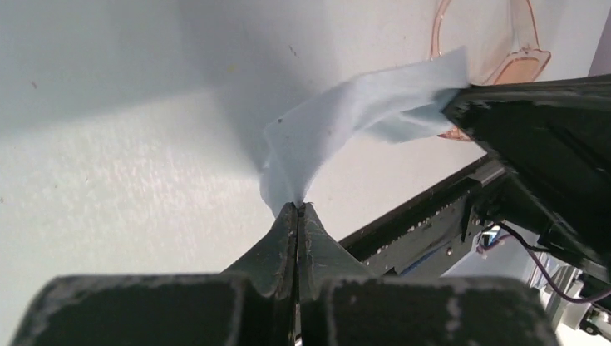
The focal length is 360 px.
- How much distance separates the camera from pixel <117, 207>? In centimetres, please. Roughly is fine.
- Approximately 18 cm.
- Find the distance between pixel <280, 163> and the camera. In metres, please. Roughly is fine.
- Looks like 0.14 m.
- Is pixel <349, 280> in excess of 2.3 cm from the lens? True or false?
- True
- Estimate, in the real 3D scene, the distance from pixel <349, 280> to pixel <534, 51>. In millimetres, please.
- Looks like 507 mm.
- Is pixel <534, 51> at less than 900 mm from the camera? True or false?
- True
